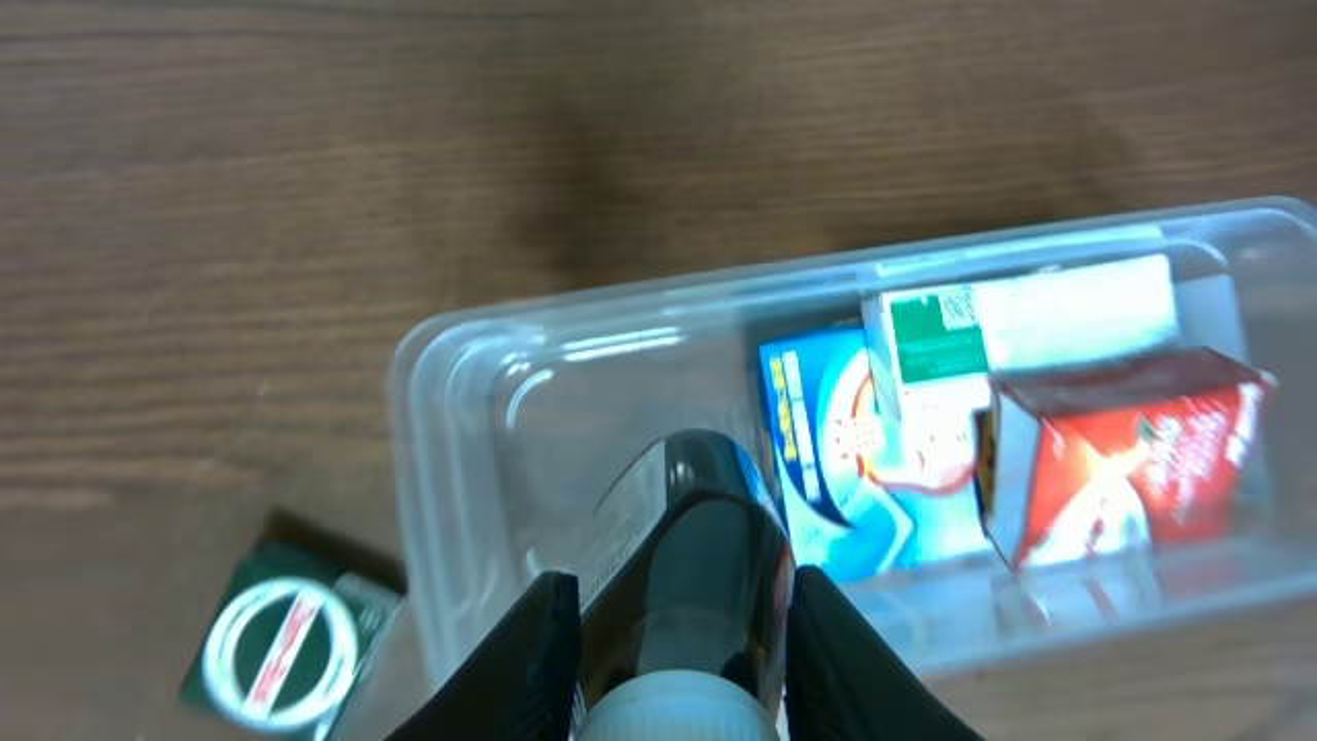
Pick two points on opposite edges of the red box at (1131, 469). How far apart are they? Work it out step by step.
Actual span: about 6.8 cm
Edge pixels: (1116, 365), (1143, 544)
Span in pixels = sqrt((1143 - 1116)^2 + (544 - 365)^2) = 181 px
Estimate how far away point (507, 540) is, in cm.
29.3
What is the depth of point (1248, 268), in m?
0.331
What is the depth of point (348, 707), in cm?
26.4
